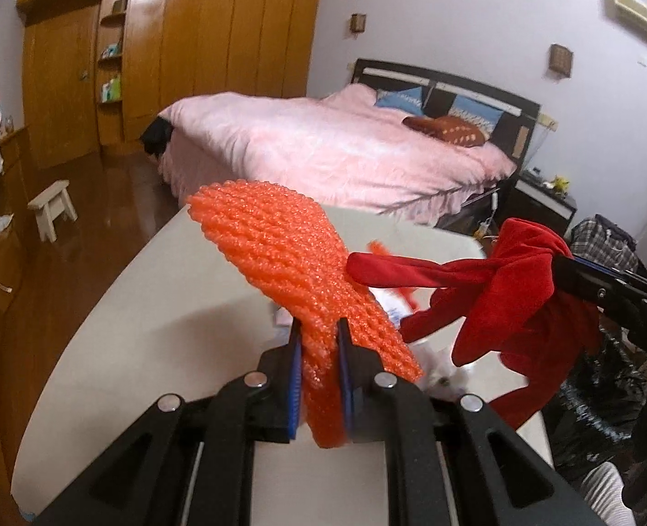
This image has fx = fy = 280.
Distance, point (x=129, y=249) to point (x=278, y=94) (meters)?
Answer:
2.824 m
If you measured straight from point (x=299, y=250) to point (x=514, y=448) with a ruler, what would you get (meters)?
Answer:
0.115 m
What is the distance between point (x=239, y=305) and point (x=392, y=124), measured point to point (meters)?
Answer:
1.653 m
Tell me which of point (x=129, y=249) and point (x=278, y=94) is more distant from the lens.
Answer:
Point (x=278, y=94)
Find the distance between point (x=392, y=124) and the camera. I need it in meters.
Answer:
1.585 m
Is the gap between the camera and point (x=299, y=250) smaller than 0.2 m? Return a boolean.
Answer:
True
How far is point (x=514, y=448) from me, looking through this camera (meters)?
Answer:
0.045 m
Estimate depth: point (x=239, y=305). I need it in meters.
Answer:
0.322 m
